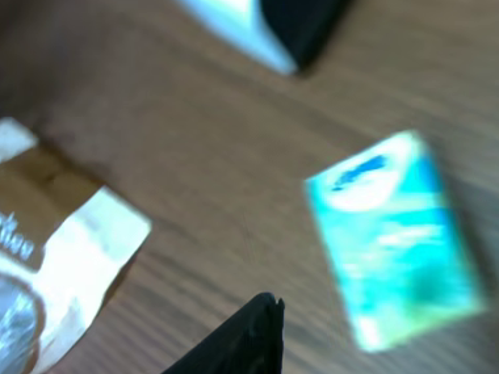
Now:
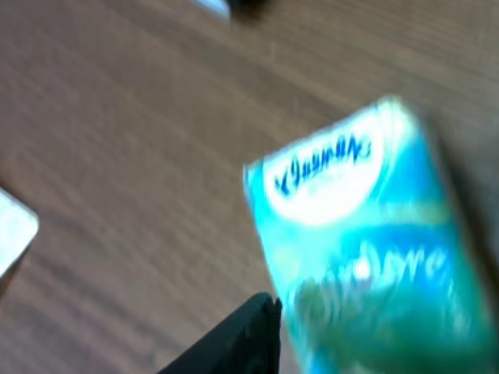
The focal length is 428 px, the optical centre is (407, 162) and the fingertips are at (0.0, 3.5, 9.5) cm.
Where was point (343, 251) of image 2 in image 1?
[375, 229]
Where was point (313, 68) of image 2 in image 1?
[351, 110]
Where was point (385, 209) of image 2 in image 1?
[402, 201]
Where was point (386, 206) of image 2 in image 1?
[403, 199]
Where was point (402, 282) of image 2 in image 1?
[411, 246]
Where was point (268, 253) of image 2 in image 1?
[326, 233]
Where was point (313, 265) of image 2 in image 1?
[354, 238]
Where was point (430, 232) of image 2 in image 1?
[430, 214]
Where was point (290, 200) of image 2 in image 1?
[339, 198]
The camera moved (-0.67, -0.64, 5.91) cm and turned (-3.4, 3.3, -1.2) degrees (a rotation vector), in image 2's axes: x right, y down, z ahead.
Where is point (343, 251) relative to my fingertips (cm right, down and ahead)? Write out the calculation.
Same point in image 1: (375, 229)
Lens distortion: small
Without the rotation = (375, 229) rotated by (3.4, -3.3, 1.2) degrees = (349, 203)
Disparity in y = 203 - 251 = -48 px
Pixels from centre = 203 - 162 = 41 px
Depth = (focal length * move down - pixels from centre * move ahead) / disparity = (428 * (-0.64) - 41 * 5.91) / (-48) = (-273.92 - 242.31) / (-48) = -516.23 / (-48) = 10.8 cm
Right of the camera = (x - centre x) * depth / focal length = (343 - 407) * 10.8 / 428 = -1.6 cm
Down from the camera = (y - centre y) * depth / focal length = (251 - 162) * 10.8 / 428 = 2.2 cm
From the fingertips = (right, down, depth) - fingertips = (-1.6, 2.2, 10.8) - (0.0, 3.5, 9.5) = (-1.6, -1.3, 1.3) cm
If I closed now, would that point be between the fingertips? no
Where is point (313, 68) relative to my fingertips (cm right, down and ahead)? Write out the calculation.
Same point in image 1: (351, 110)
Lens distortion: small
Without the rotation = (351, 110) rotated by (3.4, -3.3, 1.2) degrees = (326, 82)
Disparity in y = 82 - 68 = 14 px
Pixels from centre = 82 - 162 = -80 px
Depth = (focal length * move down - pixels from centre * move ahead) / disparity = (428 * (-0.64) - (-80) * 5.91) / 14 = (-273.92 - (-472.8)) / 14 = 198.88 / 14 = 14.2 cm
Right of the camera = (x - centre x) * depth / focal length = (313 - 407) * 14.2 / 428 = -3.1 cm
Down from the camera = (y - centre y) * depth / focal length = (68 - 162) * 14.2 / 428 = -3.1 cm
From the fingertips = (right, down, depth) - fingertips = (-3.1, -3.1, 14.2) - (0.0, 3.5, 9.5) = (-3.1, -6.6, 4.7) cm
If I closed now, would that point be between the fingertips? no
